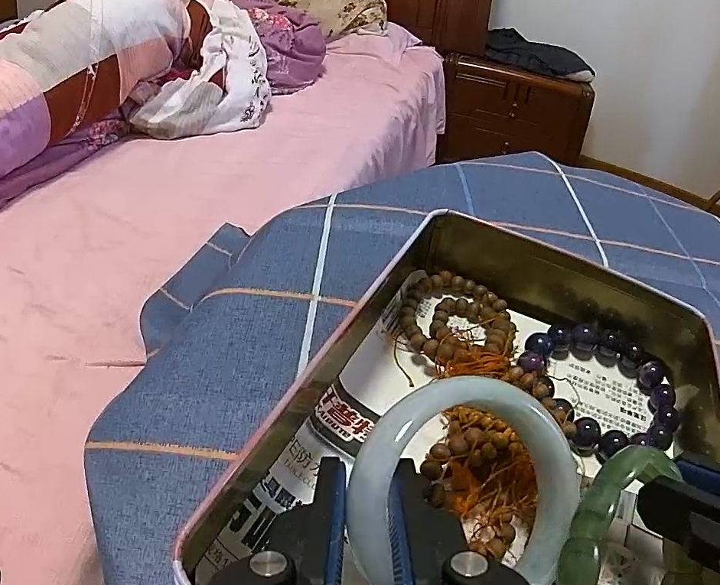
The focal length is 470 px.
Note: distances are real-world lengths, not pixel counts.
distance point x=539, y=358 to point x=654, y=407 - 6.7 cm
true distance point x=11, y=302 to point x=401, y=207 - 44.5 cm
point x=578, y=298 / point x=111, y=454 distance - 22.1 cm
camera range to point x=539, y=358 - 19.7 cm
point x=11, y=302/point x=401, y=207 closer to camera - point x=401, y=207
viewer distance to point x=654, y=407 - 19.0 cm
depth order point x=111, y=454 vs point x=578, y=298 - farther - point x=578, y=298
